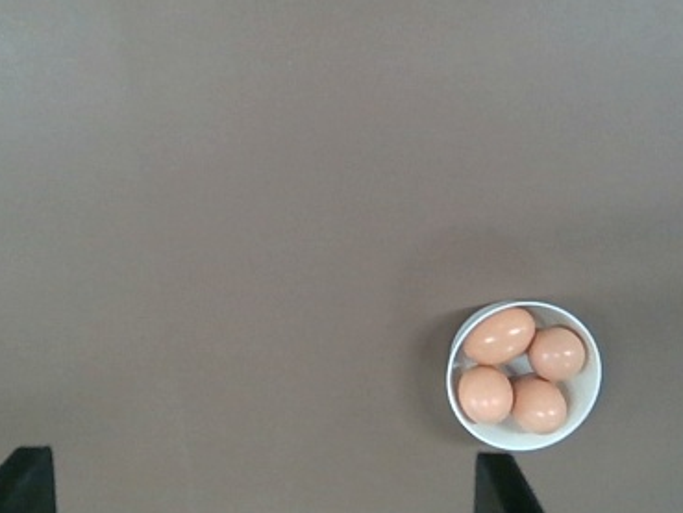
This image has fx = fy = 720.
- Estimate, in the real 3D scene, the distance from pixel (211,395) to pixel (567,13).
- about 41.3 cm
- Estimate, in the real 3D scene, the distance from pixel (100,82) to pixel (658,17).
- about 43.3 cm
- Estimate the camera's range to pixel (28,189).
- about 55.2 cm
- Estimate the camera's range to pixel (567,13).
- about 54.4 cm
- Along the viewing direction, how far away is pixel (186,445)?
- about 60.1 cm
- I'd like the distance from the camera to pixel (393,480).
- about 61.5 cm
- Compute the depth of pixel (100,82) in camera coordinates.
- about 53.7 cm
